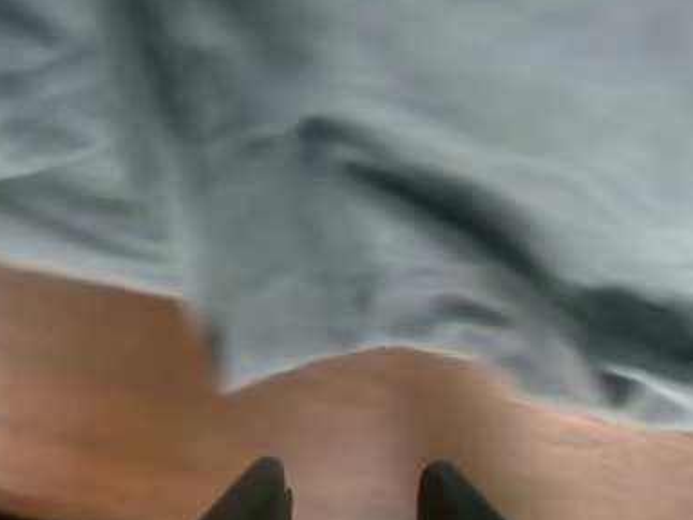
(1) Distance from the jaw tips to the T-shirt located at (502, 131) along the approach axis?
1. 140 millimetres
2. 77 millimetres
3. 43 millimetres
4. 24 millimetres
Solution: 2. 77 millimetres
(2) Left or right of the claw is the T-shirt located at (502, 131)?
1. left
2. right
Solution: 2. right
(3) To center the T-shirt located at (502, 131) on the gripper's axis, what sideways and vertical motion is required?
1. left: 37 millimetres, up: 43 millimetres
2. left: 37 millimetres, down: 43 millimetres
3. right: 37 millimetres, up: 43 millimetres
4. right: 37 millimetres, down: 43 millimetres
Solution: 3. right: 37 millimetres, up: 43 millimetres
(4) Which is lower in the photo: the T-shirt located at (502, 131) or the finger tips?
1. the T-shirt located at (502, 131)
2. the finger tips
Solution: 2. the finger tips
